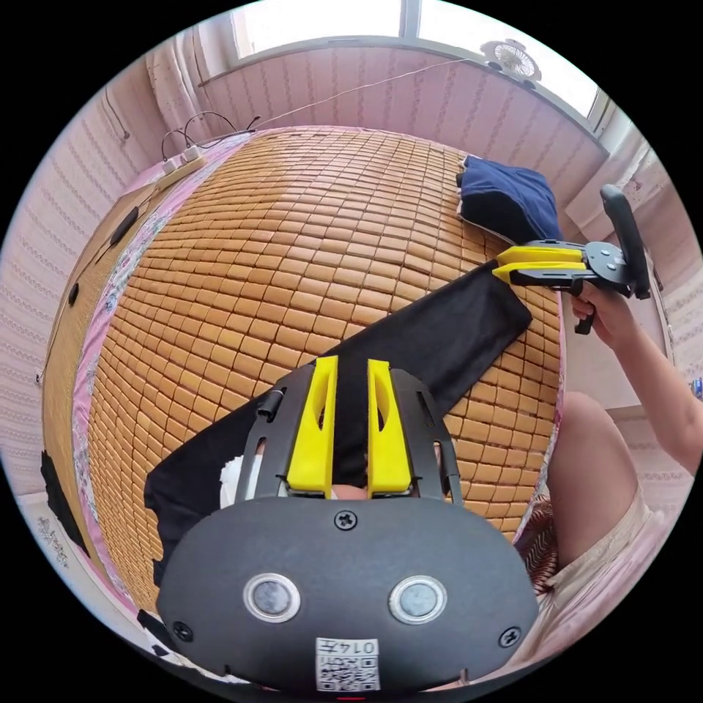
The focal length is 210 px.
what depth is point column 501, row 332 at 10.0 inches.
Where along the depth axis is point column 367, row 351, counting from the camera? 9.9 inches.
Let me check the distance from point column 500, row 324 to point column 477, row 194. 8.2 inches.
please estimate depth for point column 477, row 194 8.8 inches.
